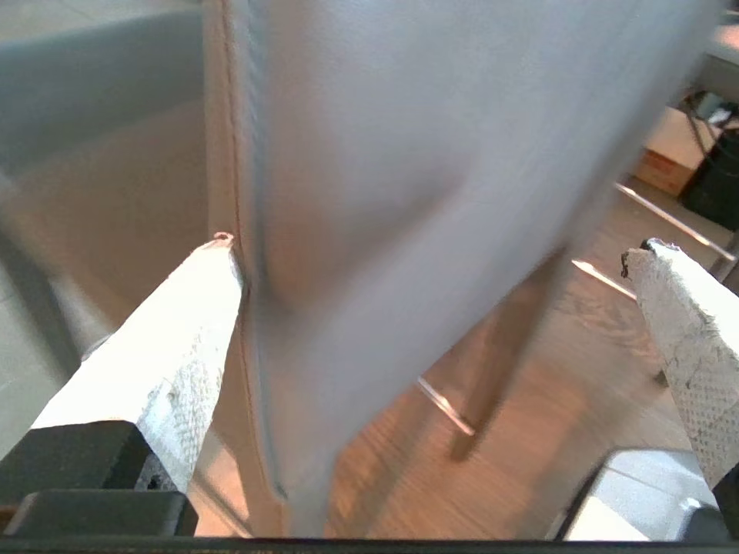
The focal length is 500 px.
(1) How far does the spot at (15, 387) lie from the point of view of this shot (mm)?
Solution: 827
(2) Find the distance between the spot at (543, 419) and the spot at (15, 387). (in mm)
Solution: 903
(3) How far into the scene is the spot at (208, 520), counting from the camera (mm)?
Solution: 711
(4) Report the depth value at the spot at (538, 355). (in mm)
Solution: 1014
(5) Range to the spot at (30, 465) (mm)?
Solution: 73
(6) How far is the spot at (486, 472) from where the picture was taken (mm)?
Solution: 818
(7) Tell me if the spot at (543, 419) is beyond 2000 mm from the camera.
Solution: no
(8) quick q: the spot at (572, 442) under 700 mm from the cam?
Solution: no
